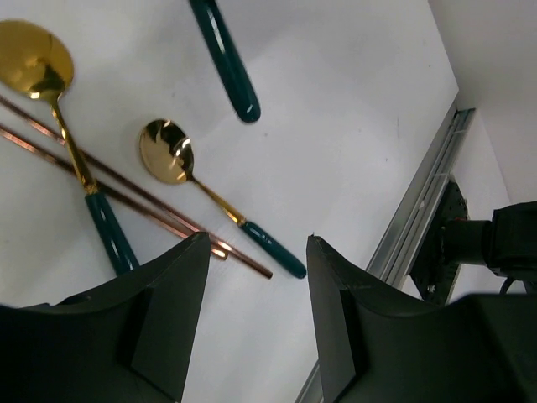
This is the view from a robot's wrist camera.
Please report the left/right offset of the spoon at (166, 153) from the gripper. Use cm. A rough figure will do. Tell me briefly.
Approximately 6 cm left.
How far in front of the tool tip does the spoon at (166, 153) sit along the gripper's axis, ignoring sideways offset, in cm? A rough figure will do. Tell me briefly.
About 8 cm.
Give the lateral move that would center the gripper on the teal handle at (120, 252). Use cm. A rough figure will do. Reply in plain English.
8 cm left to line up with the teal handle at (120, 252).
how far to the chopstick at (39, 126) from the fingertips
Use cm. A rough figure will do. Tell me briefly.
approx 14 cm
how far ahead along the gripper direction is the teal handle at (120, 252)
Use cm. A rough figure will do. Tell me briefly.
Around 2 cm to go.
